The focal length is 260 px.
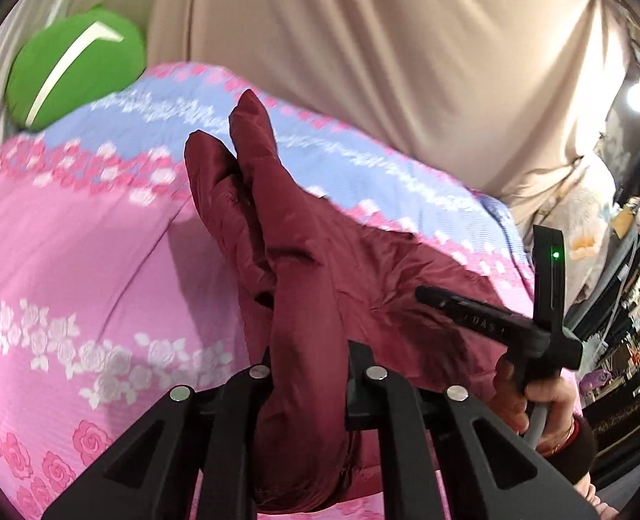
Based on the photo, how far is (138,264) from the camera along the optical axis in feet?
0.777

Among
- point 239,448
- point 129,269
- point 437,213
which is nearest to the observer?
point 239,448

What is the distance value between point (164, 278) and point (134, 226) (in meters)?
0.092

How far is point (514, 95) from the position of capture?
47.7 centimetres

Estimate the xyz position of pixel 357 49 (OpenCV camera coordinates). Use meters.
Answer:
(0.084, -0.466, 0.437)

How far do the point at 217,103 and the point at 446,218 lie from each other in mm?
622

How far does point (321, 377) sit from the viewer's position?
0.241 ft

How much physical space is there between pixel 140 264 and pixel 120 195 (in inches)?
5.27

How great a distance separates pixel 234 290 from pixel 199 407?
0.207 metres

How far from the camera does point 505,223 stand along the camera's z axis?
69.3 centimetres

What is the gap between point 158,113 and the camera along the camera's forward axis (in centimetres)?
39.0

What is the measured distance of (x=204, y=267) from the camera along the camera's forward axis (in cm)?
26.9

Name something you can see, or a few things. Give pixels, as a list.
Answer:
- bed (85, 275)
- maroon jacket (302, 275)

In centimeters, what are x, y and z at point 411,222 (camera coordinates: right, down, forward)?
(19.9, -8.2, 54.3)

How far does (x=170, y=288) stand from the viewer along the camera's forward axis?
23.9 centimetres

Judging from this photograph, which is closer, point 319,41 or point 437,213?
point 319,41

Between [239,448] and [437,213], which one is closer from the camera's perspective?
[239,448]

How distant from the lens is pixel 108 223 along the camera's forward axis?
249 millimetres
